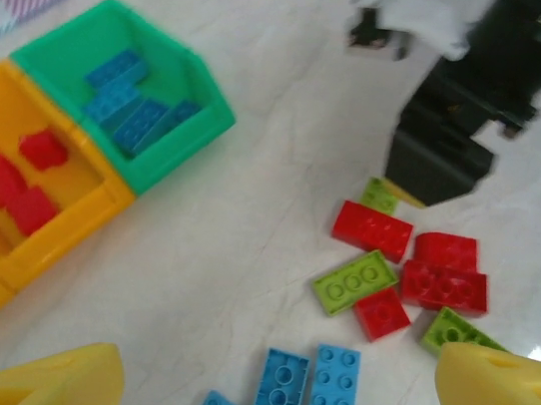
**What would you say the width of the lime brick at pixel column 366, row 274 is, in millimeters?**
Edge to edge, the lime brick at pixel column 366, row 274 spans 29 millimeters.

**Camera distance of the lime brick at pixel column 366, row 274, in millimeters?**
The estimated depth of the lime brick at pixel column 366, row 274 from the camera is 326 millimeters.

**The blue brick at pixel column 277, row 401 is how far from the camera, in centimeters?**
Looking through the camera, the blue brick at pixel column 277, row 401 is about 27.5 centimeters away.

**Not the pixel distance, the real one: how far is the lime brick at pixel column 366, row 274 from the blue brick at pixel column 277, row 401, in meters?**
In the real scene, the lime brick at pixel column 366, row 274 and the blue brick at pixel column 277, row 401 are separated by 0.122 meters, point to point.

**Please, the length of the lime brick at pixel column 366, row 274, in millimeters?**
The true length of the lime brick at pixel column 366, row 274, not its pixel size, is 65 millimeters.

